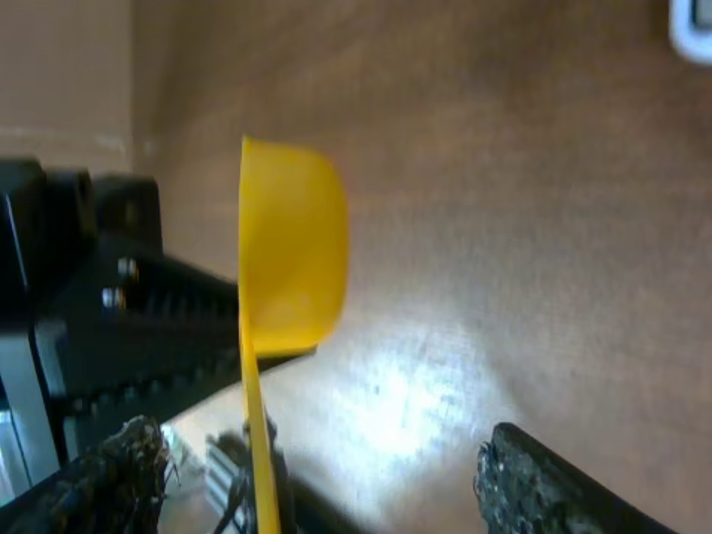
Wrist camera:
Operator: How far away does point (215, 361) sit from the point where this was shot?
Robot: Somewhere near 5.6 in.
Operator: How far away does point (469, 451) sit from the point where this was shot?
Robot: Somewhere near 9.4 in.
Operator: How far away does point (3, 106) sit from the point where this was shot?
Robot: Somewhere near 25.0 in.
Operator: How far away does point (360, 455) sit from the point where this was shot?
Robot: Somewhere near 12.0 in.
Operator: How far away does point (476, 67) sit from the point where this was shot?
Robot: Somewhere near 8.9 in.
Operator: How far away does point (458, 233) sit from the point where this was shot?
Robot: Somewhere near 9.4 in.
